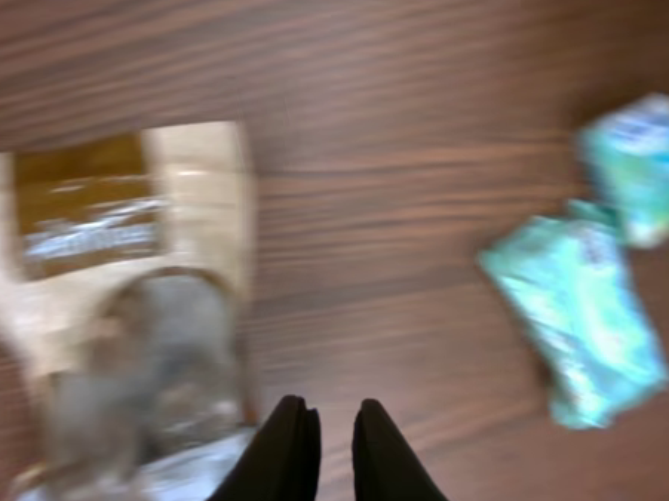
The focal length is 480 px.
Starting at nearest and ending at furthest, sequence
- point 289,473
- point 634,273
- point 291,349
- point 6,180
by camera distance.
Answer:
1. point 289,473
2. point 6,180
3. point 291,349
4. point 634,273

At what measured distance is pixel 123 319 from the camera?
0.243 m

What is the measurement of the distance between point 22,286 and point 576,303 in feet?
0.951

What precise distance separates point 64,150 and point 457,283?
0.230m

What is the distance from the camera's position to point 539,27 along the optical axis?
0.274m

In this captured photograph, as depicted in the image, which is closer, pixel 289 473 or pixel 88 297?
pixel 289 473

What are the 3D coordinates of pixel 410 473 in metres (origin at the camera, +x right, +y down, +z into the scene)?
(0.010, 0.030, 0.064)

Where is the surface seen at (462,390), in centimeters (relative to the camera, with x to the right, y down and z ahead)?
(8.1, 8.9, 30.6)

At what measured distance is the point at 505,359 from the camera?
307 mm

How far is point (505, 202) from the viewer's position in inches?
11.36

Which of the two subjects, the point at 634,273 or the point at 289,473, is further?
the point at 634,273

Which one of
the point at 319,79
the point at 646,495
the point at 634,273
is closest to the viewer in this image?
the point at 319,79

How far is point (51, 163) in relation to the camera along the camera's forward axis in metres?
0.234

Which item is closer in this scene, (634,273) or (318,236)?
(318,236)

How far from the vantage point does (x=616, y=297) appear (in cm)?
28.3

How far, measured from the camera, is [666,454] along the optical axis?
33.9 cm

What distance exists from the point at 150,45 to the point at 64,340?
0.153 metres

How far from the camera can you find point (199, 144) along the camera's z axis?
0.249m

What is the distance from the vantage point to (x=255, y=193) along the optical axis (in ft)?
0.873

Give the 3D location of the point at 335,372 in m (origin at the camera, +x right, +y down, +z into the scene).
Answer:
(0.001, 0.074, 0.291)

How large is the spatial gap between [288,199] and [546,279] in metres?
0.153

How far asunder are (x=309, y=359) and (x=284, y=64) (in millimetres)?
167

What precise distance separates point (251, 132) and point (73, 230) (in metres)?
0.101
